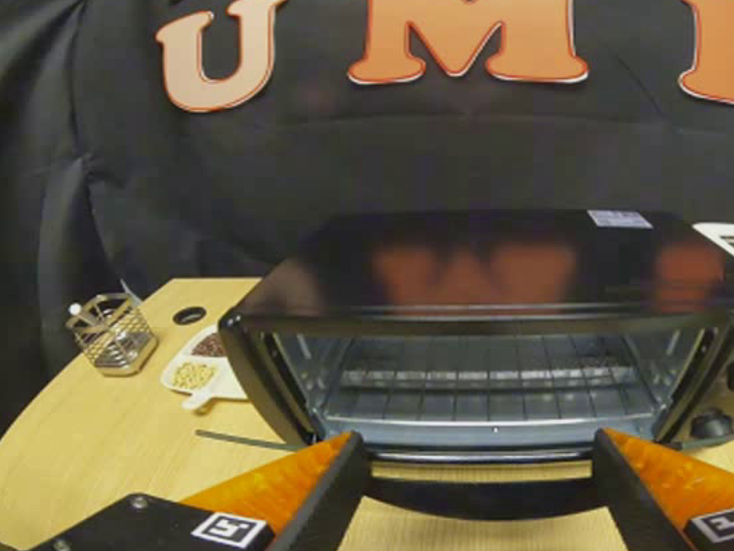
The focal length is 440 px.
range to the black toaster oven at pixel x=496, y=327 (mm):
221
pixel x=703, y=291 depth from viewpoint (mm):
206
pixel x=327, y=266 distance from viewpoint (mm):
321
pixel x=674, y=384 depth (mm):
237
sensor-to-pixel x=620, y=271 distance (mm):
249
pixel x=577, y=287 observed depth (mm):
238
